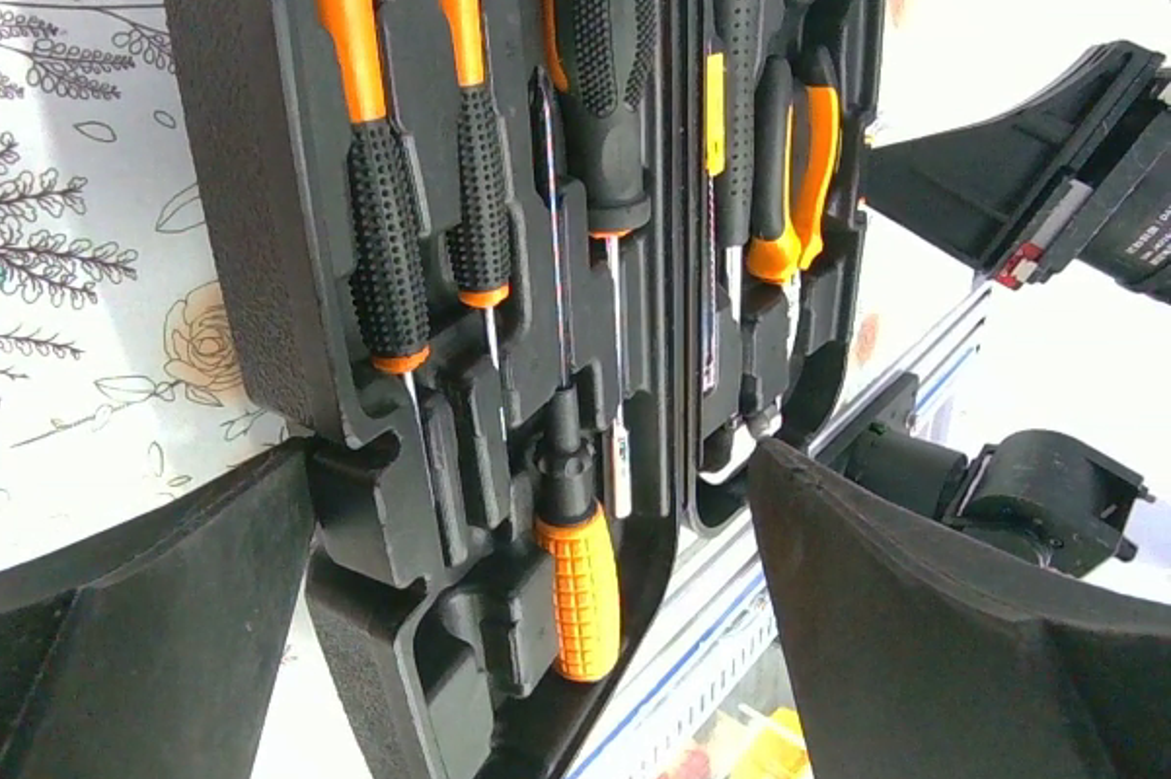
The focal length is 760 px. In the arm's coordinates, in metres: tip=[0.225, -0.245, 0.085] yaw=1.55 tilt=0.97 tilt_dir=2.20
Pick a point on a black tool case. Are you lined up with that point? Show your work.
Black tool case: pixel (427, 589)
Where the gripper would land if lowered straight down: (483, 430)
Offset right in the image ≈ -0.017 m
Offset up in the image ≈ -0.028 m
Image right, in the arm's axes = (cos(yaw), sin(yaw)) = (cos(1.55), sin(1.55)) = (0.021, 1.000)
Image up, in the arm's axes = (-sin(yaw), cos(yaw)) = (-1.000, 0.021)
Move = offset right × image right + offset up × image up = -0.017 × (0.021, 1.000) + (-0.028) × (-1.000, 0.021) = (0.028, -0.018) m
Goal = tip + move = (0.225, -0.245) + (0.028, -0.018) = (0.253, -0.263) m
Length of the move = √(0.028² + (-0.018)²) = 0.033 m
Lined up (within 0.02 m)? 0.033 ≥ 0.02, so no
